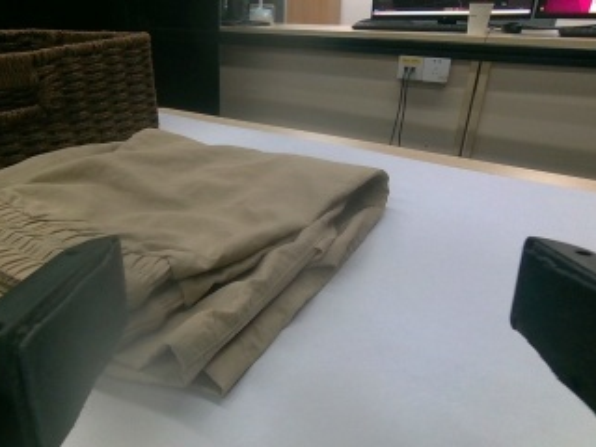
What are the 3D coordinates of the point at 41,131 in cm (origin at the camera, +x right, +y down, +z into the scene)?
(-25.7, -9.3, 39.2)

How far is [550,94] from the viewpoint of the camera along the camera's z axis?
128.1 cm

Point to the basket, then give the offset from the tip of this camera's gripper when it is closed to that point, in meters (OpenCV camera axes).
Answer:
(15,92), offset (-0.267, -0.131, 0.250)

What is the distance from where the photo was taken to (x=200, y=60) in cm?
138.9

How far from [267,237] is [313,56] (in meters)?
1.439

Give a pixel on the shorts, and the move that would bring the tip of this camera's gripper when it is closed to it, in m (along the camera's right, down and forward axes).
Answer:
[166,215], offset (-0.097, -0.014, 0.169)

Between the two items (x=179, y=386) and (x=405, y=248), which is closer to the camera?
(x=179, y=386)

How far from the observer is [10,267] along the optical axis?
0.199m

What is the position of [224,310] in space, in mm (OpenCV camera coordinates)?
(-33, 39, 180)

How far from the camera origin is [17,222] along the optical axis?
0.799 ft

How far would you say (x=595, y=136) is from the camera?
127.5cm

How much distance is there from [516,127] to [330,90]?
656 mm

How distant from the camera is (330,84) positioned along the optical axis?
5.065 feet

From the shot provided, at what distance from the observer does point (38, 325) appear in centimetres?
5.8

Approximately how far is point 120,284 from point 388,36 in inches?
46.62

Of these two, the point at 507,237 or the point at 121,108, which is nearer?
the point at 507,237

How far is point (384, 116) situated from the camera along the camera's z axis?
4.888ft

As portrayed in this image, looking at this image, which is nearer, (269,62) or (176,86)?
(176,86)

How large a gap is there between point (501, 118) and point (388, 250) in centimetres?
129.9
